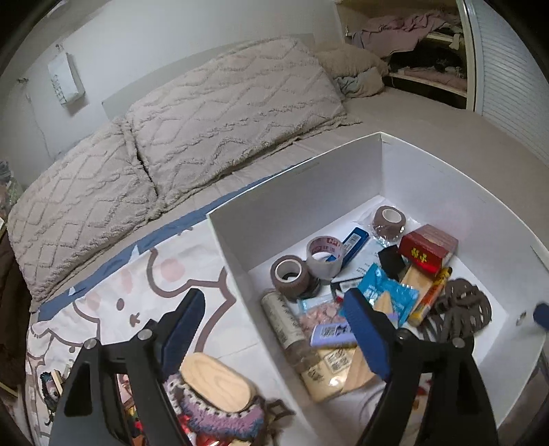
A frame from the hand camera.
Who's farther from the camera here, the spot at (277,109) or the spot at (278,251)? -> the spot at (277,109)
Which has the larger distance to the camera, the spot at (283,69) or the spot at (310,393)? -> the spot at (283,69)
Any idea how far the spot at (278,251) is from the spot at (239,218)? -> roughly 9 cm
Compared with the spot at (163,232), is the spot at (239,218) closer to the camera? (Y/N) -> Y
From the camera, how far is the spot at (213,202)? -> roughly 40 cm
Estimate the distance that separates the spot at (283,69) and the spot at (163,232). -> roughly 59 cm
